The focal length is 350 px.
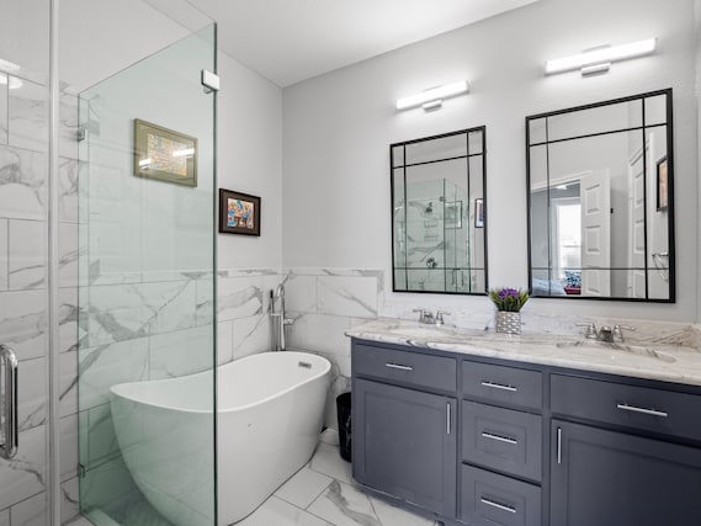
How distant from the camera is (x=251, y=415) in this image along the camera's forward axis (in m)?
1.69

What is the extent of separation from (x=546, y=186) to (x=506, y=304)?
695 millimetres

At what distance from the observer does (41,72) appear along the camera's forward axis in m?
1.15

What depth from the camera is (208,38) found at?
48.6 inches

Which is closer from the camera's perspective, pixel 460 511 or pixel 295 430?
pixel 460 511

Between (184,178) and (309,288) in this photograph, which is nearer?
(184,178)

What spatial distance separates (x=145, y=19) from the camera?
6.47ft

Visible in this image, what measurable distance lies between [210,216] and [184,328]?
423 millimetres

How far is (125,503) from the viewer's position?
1.32 metres

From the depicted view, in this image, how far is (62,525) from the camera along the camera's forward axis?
1214mm

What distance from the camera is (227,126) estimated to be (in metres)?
2.49

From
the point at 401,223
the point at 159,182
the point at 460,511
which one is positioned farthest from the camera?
the point at 401,223

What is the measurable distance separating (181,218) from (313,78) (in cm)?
206

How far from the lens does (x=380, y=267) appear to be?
2489mm

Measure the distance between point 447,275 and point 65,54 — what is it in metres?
2.27

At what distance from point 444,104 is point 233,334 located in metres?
2.14

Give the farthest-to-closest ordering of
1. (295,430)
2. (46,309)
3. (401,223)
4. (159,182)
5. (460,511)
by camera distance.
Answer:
1. (401,223)
2. (295,430)
3. (460,511)
4. (159,182)
5. (46,309)

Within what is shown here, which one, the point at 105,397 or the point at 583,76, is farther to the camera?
the point at 583,76

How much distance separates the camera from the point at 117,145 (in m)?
1.30

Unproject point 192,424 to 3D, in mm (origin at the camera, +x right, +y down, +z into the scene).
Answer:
(-579, 592, 1261)

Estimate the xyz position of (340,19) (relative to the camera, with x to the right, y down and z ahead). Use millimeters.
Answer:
(-62, -1490, 2115)

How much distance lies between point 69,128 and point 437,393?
1.99m

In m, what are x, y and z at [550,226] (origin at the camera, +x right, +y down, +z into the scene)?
(1.10, -0.20, 1.93)
